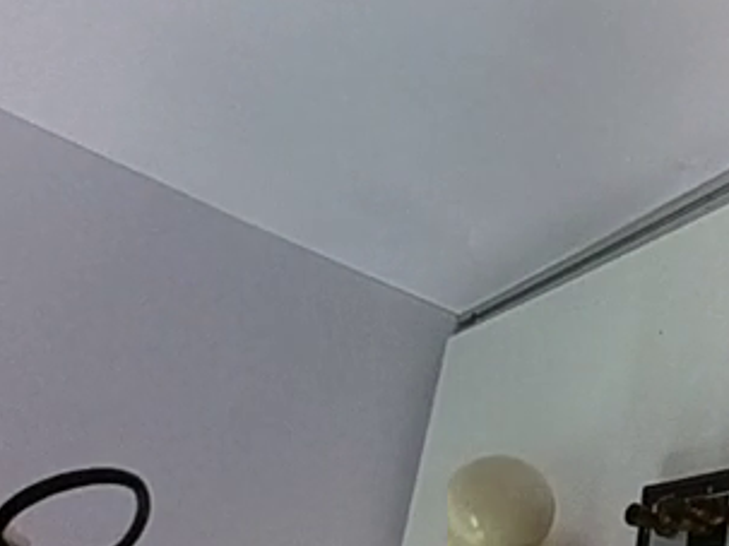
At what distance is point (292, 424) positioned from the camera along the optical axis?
82.5 cm

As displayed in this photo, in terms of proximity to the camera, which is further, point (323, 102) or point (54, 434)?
point (54, 434)

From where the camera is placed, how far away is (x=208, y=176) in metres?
0.813

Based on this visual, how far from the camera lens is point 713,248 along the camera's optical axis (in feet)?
1.758

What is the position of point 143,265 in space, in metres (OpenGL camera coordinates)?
(-0.222, 0.006, -0.813)

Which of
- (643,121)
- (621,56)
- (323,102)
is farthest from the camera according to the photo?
(323,102)

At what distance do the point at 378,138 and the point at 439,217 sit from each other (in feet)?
0.393

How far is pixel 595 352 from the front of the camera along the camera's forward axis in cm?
62.2

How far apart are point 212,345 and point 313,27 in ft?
1.190

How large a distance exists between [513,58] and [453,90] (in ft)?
0.201

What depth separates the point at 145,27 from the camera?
625 millimetres

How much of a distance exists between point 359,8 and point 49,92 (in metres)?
0.366

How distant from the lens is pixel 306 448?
0.823 meters

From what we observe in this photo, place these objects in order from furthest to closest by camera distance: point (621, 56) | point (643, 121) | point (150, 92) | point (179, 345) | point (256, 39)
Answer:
1. point (179, 345)
2. point (150, 92)
3. point (256, 39)
4. point (643, 121)
5. point (621, 56)

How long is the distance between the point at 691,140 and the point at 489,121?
153mm

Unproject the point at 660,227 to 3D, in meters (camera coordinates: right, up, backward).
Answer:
(0.235, 0.036, -0.628)

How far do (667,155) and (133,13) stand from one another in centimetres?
42.7

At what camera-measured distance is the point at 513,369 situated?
736mm

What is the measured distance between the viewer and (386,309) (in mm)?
910

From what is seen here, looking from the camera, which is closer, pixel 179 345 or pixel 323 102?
pixel 323 102

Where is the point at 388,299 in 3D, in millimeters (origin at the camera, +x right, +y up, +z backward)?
(27, -29, -913)

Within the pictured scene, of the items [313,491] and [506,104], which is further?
[313,491]

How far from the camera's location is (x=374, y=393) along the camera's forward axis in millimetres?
872
